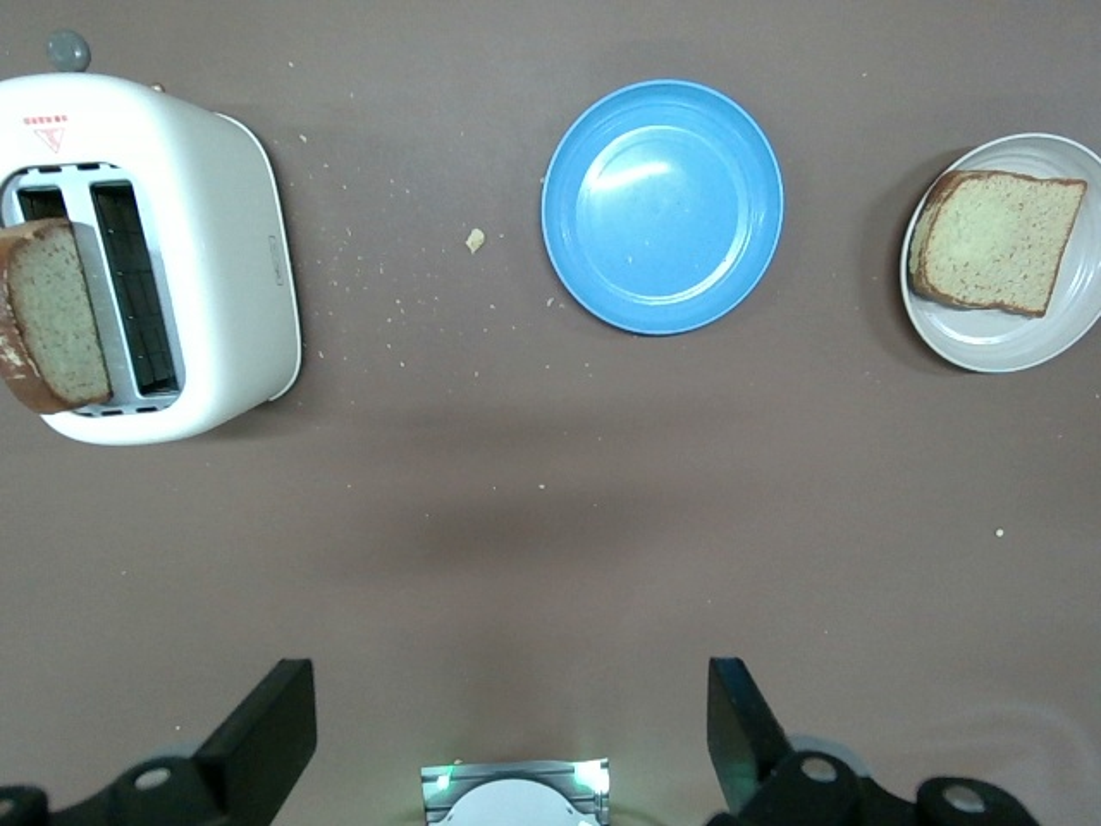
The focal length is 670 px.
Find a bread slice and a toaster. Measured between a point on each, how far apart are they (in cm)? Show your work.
Bread slice: pixel (52, 353), depth ≈ 36.8 cm
Toaster: pixel (162, 181), depth ≈ 39.1 cm
Difference across the image ≈ 11.4 cm
Depth difference = 39.1 − 36.8 = 2.3 cm
Total distance = √(difference across the image² + depth difference²) = √(11.4² + 2.3²) = 11.6 cm
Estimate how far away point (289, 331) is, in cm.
53.7
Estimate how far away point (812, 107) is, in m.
0.551
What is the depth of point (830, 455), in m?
0.625
